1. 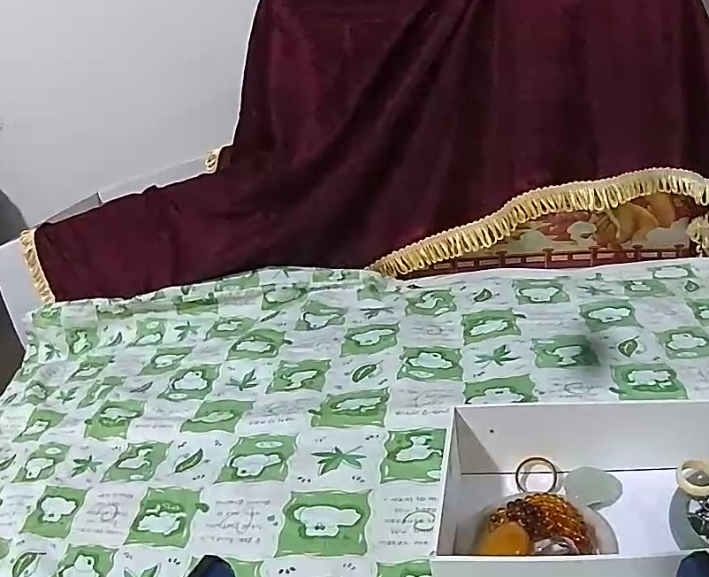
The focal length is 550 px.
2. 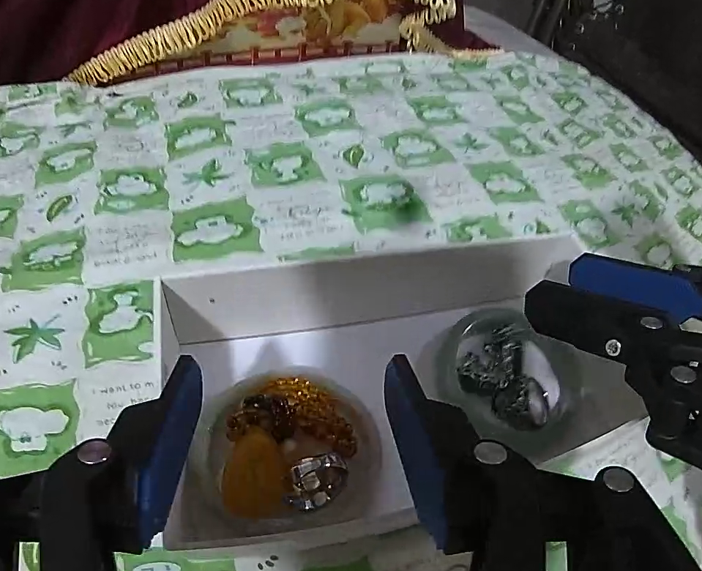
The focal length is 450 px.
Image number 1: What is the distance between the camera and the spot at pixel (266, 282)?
Around 50.5 centimeters.
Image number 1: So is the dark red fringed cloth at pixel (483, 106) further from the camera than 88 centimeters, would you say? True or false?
False
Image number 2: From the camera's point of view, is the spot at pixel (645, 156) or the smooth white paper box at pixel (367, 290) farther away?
The more distant is the spot at pixel (645, 156).
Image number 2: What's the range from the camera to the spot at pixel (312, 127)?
I'd estimate 29.8 centimeters.
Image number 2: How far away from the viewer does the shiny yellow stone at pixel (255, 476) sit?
13.3 centimeters from the camera.
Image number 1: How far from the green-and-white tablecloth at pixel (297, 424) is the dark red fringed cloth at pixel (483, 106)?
Looks like 31.2 centimeters.
